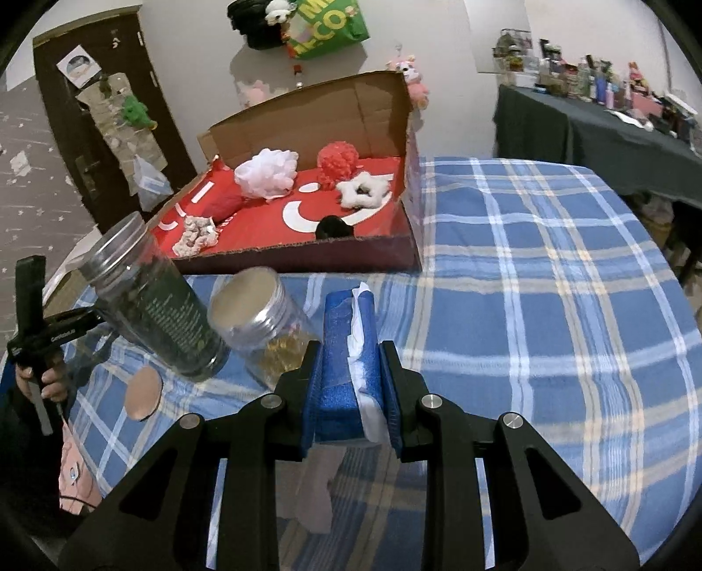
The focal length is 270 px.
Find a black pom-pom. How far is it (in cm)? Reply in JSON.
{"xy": [330, 226], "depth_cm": 22.9}
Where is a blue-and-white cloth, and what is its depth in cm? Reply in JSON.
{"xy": [544, 306], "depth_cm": 15.2}
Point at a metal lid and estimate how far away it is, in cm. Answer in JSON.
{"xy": [125, 234], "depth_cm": 11.2}
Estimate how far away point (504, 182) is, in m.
0.274
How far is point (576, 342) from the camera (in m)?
0.124
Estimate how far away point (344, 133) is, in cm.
37.4
